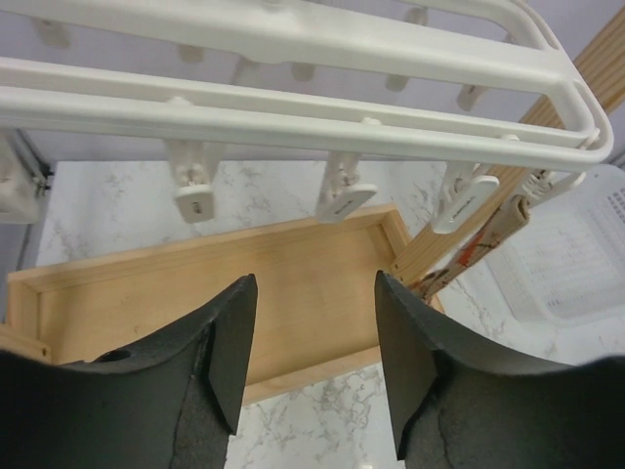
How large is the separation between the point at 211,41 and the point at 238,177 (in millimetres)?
555

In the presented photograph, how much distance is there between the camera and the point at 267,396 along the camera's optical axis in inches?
19.62

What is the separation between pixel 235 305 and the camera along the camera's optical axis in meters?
0.112

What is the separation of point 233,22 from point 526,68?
15.2 cm

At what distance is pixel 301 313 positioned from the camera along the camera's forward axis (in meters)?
0.582

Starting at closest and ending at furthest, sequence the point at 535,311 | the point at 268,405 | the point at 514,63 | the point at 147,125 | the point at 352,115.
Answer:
the point at 147,125, the point at 352,115, the point at 514,63, the point at 268,405, the point at 535,311

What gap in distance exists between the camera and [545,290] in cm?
68.5

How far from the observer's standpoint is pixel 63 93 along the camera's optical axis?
0.354ft

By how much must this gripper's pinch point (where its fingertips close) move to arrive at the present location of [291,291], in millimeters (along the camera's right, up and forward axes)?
(-40, -68, 447)

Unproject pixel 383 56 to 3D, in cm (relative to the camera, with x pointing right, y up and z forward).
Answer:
(2.9, 8.0, 17.0)

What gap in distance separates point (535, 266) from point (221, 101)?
734mm

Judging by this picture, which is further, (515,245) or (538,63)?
(515,245)

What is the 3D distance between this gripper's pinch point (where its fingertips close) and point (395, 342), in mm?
49

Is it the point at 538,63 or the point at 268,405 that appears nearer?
the point at 538,63

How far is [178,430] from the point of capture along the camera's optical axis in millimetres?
68

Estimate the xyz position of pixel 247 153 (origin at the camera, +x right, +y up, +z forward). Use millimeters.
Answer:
(-132, 152, 711)

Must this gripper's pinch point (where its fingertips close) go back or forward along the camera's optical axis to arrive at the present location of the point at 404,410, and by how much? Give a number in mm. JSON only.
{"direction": "back", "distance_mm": 52}

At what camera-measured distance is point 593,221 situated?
2.556ft

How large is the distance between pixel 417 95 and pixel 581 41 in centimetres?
25.7

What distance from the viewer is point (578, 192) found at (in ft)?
2.555

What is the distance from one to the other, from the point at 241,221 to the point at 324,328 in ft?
0.747

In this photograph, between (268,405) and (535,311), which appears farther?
(535,311)

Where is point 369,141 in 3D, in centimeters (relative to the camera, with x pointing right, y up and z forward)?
(1.9, 3.5, 14.1)

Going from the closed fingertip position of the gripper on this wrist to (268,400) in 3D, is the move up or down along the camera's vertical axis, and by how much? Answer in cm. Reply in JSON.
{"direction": "down", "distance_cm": 20.6}

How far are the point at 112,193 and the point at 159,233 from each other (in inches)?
4.33

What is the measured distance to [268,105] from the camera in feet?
0.435

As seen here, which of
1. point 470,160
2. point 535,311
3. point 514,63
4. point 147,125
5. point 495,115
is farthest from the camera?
point 495,115
